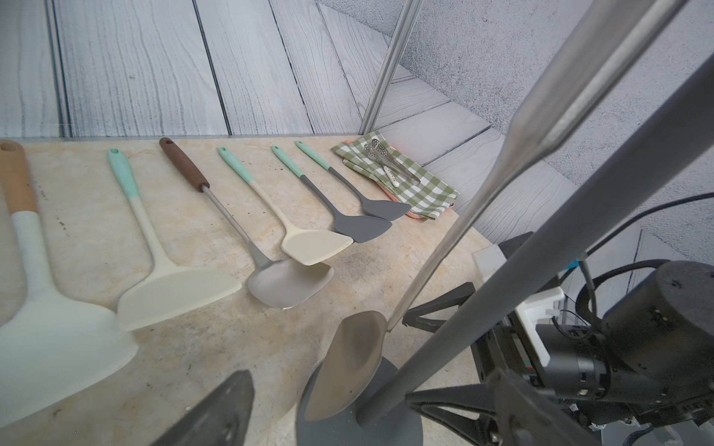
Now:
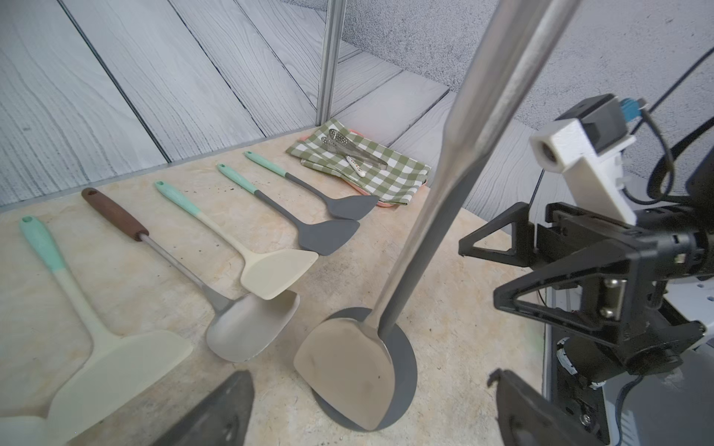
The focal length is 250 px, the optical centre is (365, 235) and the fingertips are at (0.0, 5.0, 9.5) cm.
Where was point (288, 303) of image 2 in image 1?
[320, 275]
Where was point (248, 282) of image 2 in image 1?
[289, 248]
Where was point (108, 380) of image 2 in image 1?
[163, 296]
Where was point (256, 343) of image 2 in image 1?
[290, 300]
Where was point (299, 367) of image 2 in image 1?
[323, 332]
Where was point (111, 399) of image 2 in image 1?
[164, 310]
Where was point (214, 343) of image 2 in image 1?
[254, 290]
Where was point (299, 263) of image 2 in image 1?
[336, 242]
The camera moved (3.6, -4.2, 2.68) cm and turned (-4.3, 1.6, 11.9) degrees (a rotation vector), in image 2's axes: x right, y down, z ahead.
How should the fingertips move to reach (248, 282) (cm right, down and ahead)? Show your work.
Match in image 1: (289, 248)
Lens distortion: small
Without the rotation = (289, 248) rotated by (4.3, -1.6, -11.9) degrees = (284, 246)
Disparity in x = 284 - 248 = 36 px
Pixels from centre = 284 - 365 = -81 px
Depth = (focal length * move right - pixels from centre * move ahead) / disparity = (250 * 3.6 - (-81) * 2.68) / 36 = (900 - (-217.08)) / 36 = 1117.08 / 36 = 31.0 cm
Right of the camera: about -14.5 cm
Down from the camera: about 5.4 cm
From the fingertips = (right, down, depth) - fingertips = (-14.5, 5.4, 31.0) - (0.0, 5.0, 9.5) = (-14.5, 0.4, 21.5) cm
Would the fingertips close on that exact spot? no
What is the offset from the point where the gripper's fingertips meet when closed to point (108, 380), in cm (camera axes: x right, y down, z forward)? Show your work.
Match in image 1: (163, 296)
Lens distortion: small
Without the rotation = (163, 296) rotated by (4.3, -1.6, -11.9) degrees = (171, 318)
Disparity in x = 171 - 108 = 63 px
Pixels from centre = 171 - 365 = -194 px
Depth = (focal length * move right - pixels from centre * move ahead) / disparity = (250 * 3.6 - (-194) * 2.68) / 63 = (900 - (-519.92)) / 63 = 1419.92 / 63 = 22.5 cm
Right of the camera: about -23.3 cm
Down from the camera: about 12.2 cm
From the fingertips = (right, down, depth) - fingertips = (-23.3, 12.2, 22.5) - (0.0, 5.0, 9.5) = (-23.3, 7.2, 13.0) cm
Would the fingertips close on that exact spot? no
